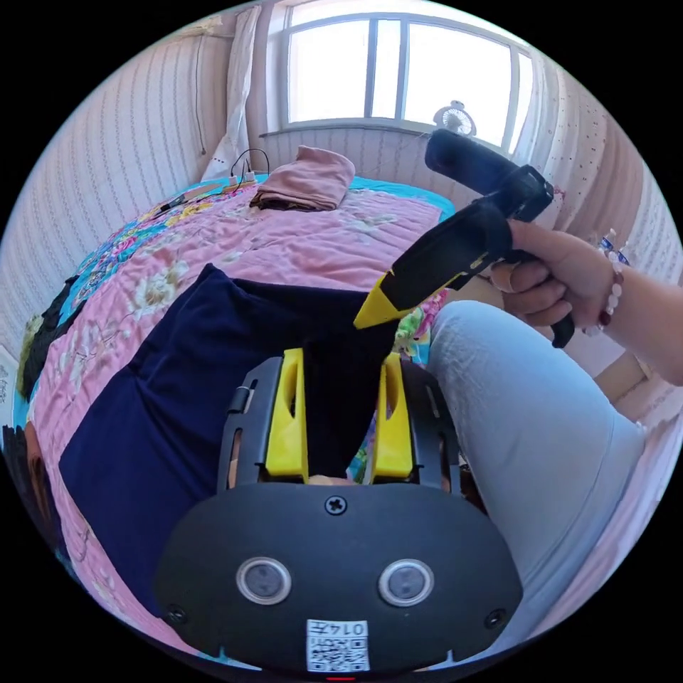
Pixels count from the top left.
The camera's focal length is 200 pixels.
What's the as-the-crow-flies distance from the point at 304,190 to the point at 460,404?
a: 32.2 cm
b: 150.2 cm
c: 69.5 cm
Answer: c
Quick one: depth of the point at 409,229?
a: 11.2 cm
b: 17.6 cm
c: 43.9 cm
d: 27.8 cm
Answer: c
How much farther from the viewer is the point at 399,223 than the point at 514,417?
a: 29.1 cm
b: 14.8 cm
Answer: a
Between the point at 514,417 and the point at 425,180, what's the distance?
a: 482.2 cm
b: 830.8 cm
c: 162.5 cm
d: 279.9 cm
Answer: c
